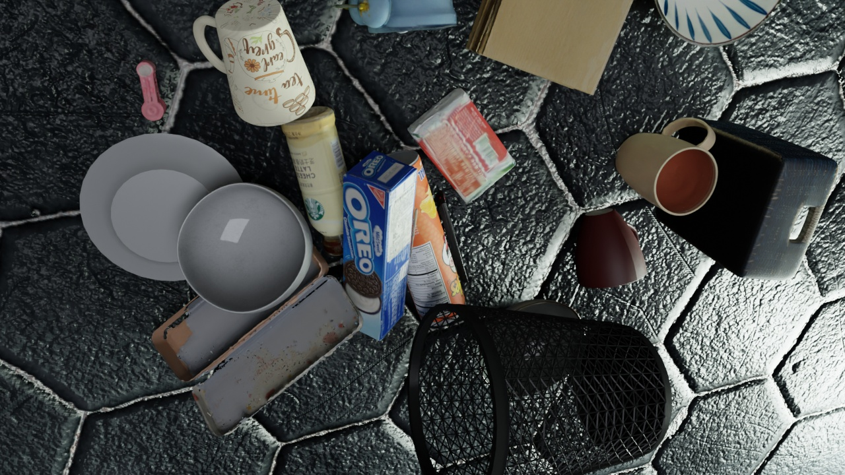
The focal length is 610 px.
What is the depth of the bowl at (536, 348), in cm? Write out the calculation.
Endpoints: (515, 303), (547, 388)
True size ~ 12.5 cm
Size in the image = sqrt((547 - 515)**2 + (388 - 303)**2) = 91 px
Distance from the camera = focal length * true size / size in the image = 610 * 12.5 / 91 = 83.8 cm
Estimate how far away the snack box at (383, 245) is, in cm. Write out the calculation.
Endpoints: (378, 151), (378, 339)
True size ~ 20.9 cm
Size in the image = 339 - 151 = 188 px
Distance from the camera = focal length * true size / size in the image = 610 * 20.9 / 188 = 67.8 cm
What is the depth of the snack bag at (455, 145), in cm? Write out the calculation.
Endpoints: (431, 107), (493, 184)
True size ~ 11.4 cm
Size in the image = sqrt((493 - 431)**2 + (184 - 107)**2) = 99 px
Distance from the camera = focal length * true size / size in the image = 610 * 11.4 / 99 = 70.2 cm
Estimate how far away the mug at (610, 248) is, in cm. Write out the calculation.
Endpoints: (610, 208), (610, 287)
True size ~ 10.3 cm
Size in the image = 287 - 208 = 79 px
Distance from the camera = focal length * true size / size in the image = 610 * 10.3 / 79 = 79.5 cm
